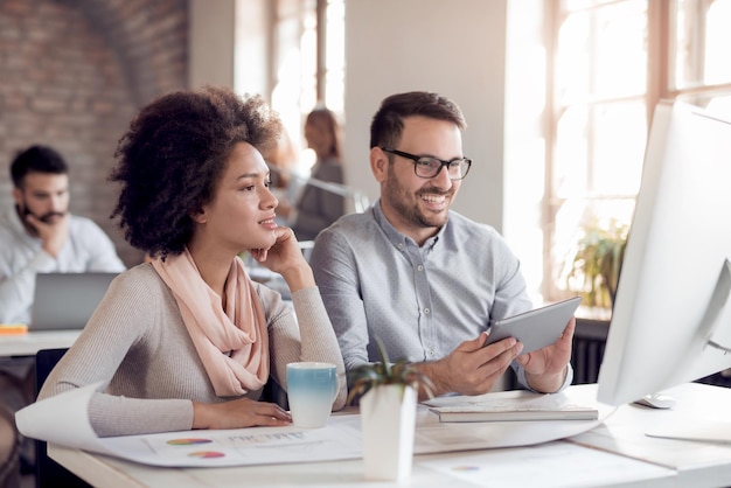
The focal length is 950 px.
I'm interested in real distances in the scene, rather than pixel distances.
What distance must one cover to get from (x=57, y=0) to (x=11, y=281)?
4.05m

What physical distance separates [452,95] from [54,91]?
3.95 meters

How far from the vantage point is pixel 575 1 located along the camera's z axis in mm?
3877

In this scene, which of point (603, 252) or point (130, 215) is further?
point (603, 252)

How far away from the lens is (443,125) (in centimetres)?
220

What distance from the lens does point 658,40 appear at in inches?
138

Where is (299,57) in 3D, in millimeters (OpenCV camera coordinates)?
(-404, -1141, 5809)

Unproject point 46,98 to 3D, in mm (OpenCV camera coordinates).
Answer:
(-2315, -1054, 6875)

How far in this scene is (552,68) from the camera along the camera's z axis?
3.94 metres

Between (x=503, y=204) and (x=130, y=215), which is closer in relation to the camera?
(x=130, y=215)

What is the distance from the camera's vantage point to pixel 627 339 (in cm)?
120

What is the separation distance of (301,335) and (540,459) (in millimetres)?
600

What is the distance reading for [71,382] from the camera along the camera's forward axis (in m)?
1.45

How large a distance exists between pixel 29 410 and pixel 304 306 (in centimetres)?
60

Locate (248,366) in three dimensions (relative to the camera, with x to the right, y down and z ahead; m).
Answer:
(-0.21, 0.22, 1.71)

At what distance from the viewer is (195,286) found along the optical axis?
167 centimetres

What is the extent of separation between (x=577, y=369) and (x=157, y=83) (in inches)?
171

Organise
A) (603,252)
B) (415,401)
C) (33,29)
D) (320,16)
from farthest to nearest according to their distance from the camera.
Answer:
(33,29) → (320,16) → (603,252) → (415,401)

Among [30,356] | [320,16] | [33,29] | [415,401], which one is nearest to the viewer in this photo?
[415,401]

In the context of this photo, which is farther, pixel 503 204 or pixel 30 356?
pixel 503 204

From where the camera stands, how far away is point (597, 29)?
378 cm

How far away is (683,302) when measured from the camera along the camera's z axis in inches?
49.9

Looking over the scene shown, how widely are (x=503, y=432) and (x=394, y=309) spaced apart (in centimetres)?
69
